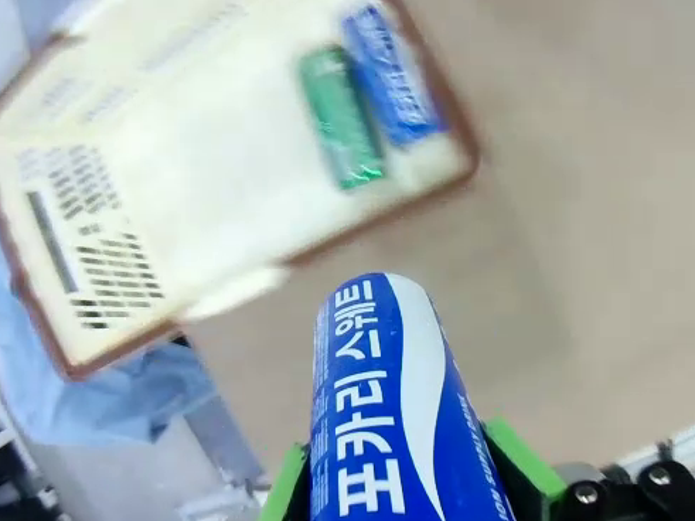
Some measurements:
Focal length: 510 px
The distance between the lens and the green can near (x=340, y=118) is 0.44 metres.
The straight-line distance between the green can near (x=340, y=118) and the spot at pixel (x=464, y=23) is 0.15 metres.
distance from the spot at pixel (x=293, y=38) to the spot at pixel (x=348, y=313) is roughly 0.38 metres
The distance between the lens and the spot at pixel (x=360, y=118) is 0.44 metres.
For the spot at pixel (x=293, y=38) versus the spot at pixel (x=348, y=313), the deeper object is the spot at pixel (x=293, y=38).
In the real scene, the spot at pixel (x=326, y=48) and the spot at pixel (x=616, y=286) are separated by 0.36 metres, point to point.
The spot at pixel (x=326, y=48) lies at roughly 0.45 metres from the camera.
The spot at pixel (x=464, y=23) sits 0.43 metres from the camera.
